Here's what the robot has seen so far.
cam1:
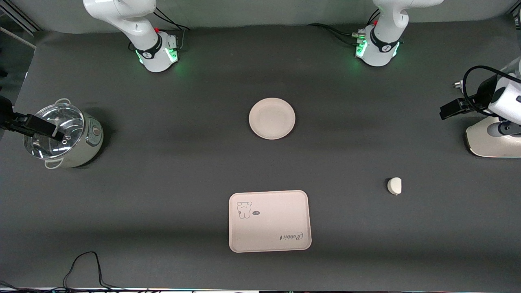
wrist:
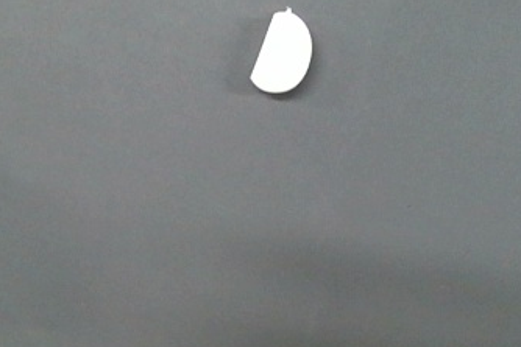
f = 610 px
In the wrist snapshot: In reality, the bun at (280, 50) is 4 cm wide.
